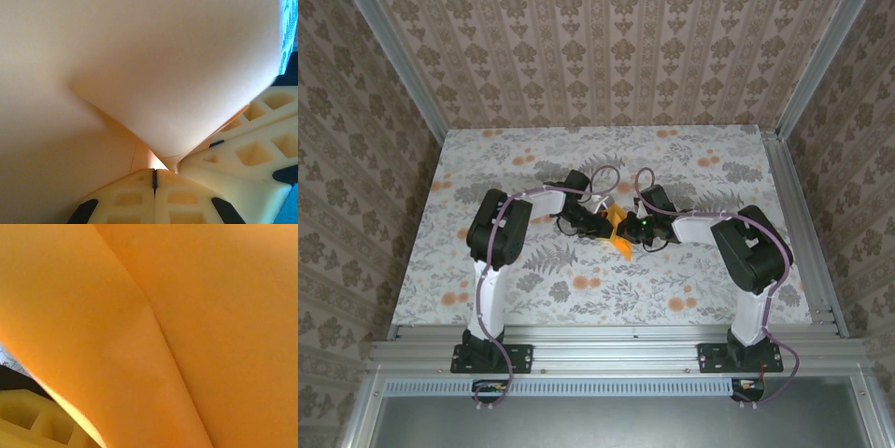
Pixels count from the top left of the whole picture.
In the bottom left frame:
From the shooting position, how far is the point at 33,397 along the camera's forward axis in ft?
0.372

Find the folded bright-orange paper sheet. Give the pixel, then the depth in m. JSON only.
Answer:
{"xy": [261, 340], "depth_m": 0.084}

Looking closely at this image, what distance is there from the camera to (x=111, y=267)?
98mm

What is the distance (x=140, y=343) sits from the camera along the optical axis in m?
0.096

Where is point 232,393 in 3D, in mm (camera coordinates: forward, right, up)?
(90, 19, -13)

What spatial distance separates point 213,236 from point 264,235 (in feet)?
0.040

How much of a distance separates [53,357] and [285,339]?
49mm

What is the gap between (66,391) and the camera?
0.085m

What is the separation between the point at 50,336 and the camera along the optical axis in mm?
86

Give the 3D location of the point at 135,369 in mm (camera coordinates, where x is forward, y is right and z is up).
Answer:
(93, -3, -8)

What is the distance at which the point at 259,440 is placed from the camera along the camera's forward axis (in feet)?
0.283

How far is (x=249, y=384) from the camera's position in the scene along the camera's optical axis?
87mm

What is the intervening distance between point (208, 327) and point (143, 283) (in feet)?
0.073

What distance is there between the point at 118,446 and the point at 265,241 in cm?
5.3

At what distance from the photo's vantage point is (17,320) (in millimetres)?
85
